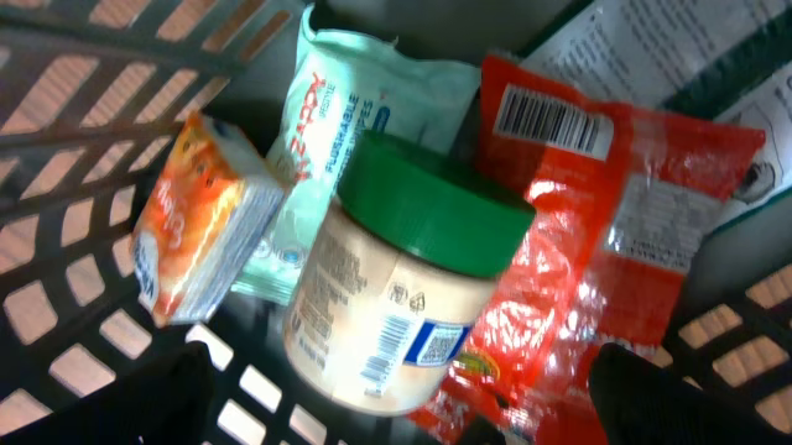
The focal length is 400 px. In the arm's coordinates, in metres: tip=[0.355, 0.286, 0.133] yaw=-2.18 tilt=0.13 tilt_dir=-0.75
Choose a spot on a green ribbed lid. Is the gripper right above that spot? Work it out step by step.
Green ribbed lid: at (416, 197)
Going straight down, the gripper lands at: (394, 312)
Offset right in the picture ≈ 0.006 m
Offset up in the picture ≈ 0.033 m
Picture right, in the arm's axes = (cos(yaw), sin(yaw)) = (cos(-2.18), sin(-2.18)) = (-0.572, -0.820)
Picture up, in the arm's axes = (-sin(yaw), cos(yaw)) = (0.820, -0.572)
Move = offset right * picture right + offset up * picture up = 0.006 * (-0.572, -0.820) + 0.033 * (0.820, -0.572) = (0.024, -0.024) m
Goal = tip + move = (0.355, 0.286) + (0.024, -0.024) = (0.379, 0.262) m
Length of the move = sqrt(0.024^2 + (-0.024)^2) = 0.034 m
Lined up (within 0.02 m)? 0.034 >= 0.02, so no
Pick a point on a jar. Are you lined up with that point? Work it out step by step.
Jar: at (425, 226)
Going straight down, the gripper lands at: (394, 312)
Offset right in the picture ≈ 0.009 m
Offset up in the picture ≈ 0.026 m
Picture right, in the arm's axes = (cos(yaw), sin(yaw)) = (cos(-2.18), sin(-2.18)) = (-0.572, -0.820)
Picture up, in the arm's axes = (-sin(yaw), cos(yaw)) = (0.820, -0.572)
Move = offset right * picture right + offset up * picture up = 0.009 * (-0.572, -0.820) + 0.026 * (0.820, -0.572) = (0.016, -0.022) m
Goal = tip + move = (0.355, 0.286) + (0.016, -0.022) = (0.371, 0.264) m
Length of the move = sqrt(0.016^2 + (-0.022)^2) = 0.027 m
Lined up (within 0.02 m)? 0.027 >= 0.02, so no
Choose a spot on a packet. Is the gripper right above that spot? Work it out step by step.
Packet: at (215, 197)
Going straight down, the gripper lands at: (394, 312)
Offset right in the picture ≈ -0.063 m
Offset up in the picture ≈ 0.024 m
Picture right, in the arm's axes = (cos(yaw), sin(yaw)) = (cos(-2.18), sin(-2.18)) = (-0.572, -0.820)
Picture up, in the arm's axes = (-sin(yaw), cos(yaw)) = (0.820, -0.572)
Move = offset right * picture right + offset up * picture up = -0.063 * (-0.572, -0.820) + 0.024 * (0.820, -0.572) = (0.056, 0.038) m
Goal = tip + move = (0.355, 0.286) + (0.056, 0.038) = (0.411, 0.324) m
Length of the move = sqrt(0.056^2 + 0.038^2) = 0.068 m
Lined up (within 0.02 m)? 0.068 >= 0.02, so no
